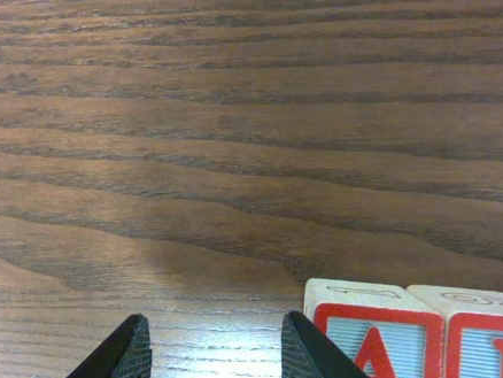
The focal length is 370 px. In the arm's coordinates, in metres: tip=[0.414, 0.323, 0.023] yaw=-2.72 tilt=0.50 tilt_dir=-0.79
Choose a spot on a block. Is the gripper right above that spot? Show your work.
Block: pixel (379, 323)
Spot straight below the gripper: (228, 312)
Error right in the image ≈ 0.041 m
Error up in the image ≈ 0.008 m (measured parallel to the ground, though from here the point appears below the landing spot)
Image right, in the arm's axes = (cos(yaw), sin(yaw)) = (cos(-2.72), sin(-2.72)) = (-0.912, -0.409)
Image up, in the arm's axes = (-sin(yaw), cos(yaw)) = (0.409, -0.912)
Move = error right × image right + error up × image up = 0.041 × (-0.912, -0.409) + 0.008 × (0.409, -0.912) = (-0.034, -0.024) m
Target = tip + move = (0.414, 0.323) + (-0.034, -0.024) = (0.380, 0.299) m
Distance to move = √((-0.034)² + (-0.024)²) = 0.042 m
Lined up (within 0.02 m)? 0.042 ≥ 0.02, so no
